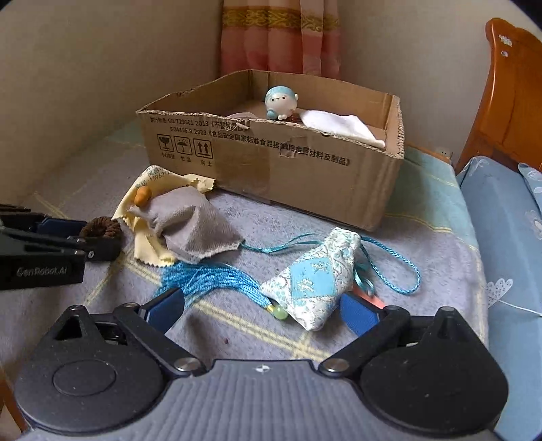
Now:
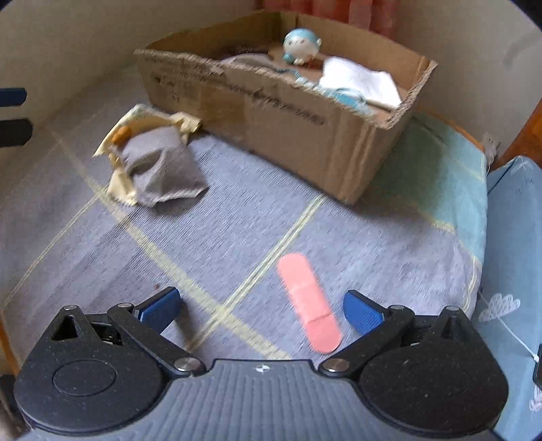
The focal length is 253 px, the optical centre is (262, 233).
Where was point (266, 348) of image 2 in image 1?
hidden
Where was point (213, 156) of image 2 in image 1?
[238, 211]
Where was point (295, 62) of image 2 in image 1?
[279, 117]
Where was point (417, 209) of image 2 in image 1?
[418, 221]
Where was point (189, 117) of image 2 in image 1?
[203, 177]
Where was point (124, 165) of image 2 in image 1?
[153, 226]
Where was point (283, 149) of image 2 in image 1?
[308, 194]
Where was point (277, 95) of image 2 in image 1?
[306, 143]
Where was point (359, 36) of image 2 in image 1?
[327, 85]
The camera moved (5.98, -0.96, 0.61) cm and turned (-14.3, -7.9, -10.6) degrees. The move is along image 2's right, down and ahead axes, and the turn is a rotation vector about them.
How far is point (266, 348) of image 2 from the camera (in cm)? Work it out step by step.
In image 1: hidden, so can't triangulate
Depth by eye ≈ 13.8 cm
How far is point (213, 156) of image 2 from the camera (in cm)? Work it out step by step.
In image 1: (238, 211)
Lens distortion: small
Corrected for the turn = (238, 211) rotated by (14.3, 7.9, 10.6) degrees = (283, 144)
Disparity in x = 283 - 213 = 70 px
Pixels from centre = 283 - 262 = 21 px
Depth = (focal length × move right - pixels from centre × move ahead) / disparity = (253 × 5.98 - 21 × 0.61) / 70 = (1512.94 - 12.81) / 70 = 1500.13 / 70 = 21.4 cm
